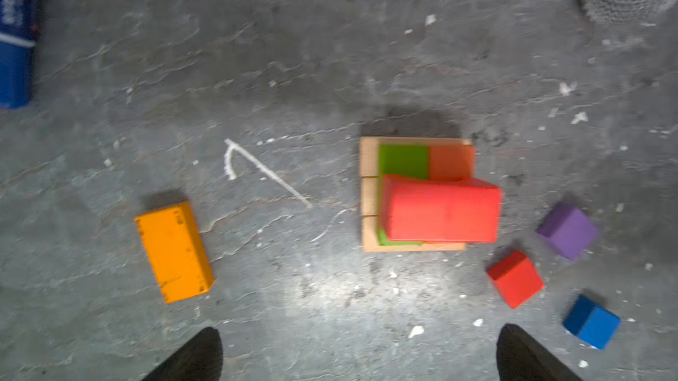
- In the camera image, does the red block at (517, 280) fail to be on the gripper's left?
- Yes
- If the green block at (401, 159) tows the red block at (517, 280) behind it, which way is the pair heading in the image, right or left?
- Left
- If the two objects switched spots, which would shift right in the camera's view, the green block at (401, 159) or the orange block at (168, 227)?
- The orange block
